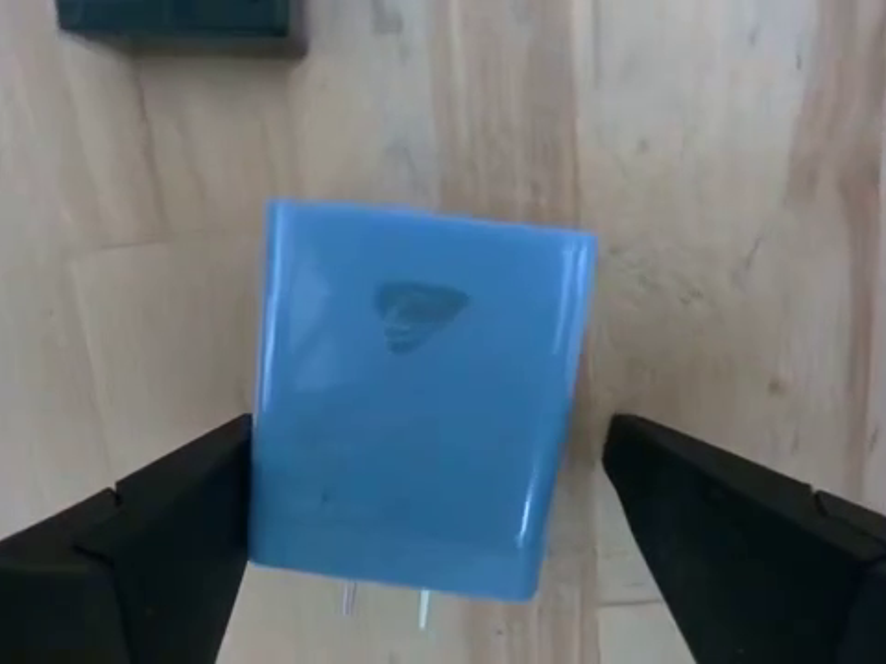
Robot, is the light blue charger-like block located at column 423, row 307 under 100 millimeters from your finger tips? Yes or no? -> yes
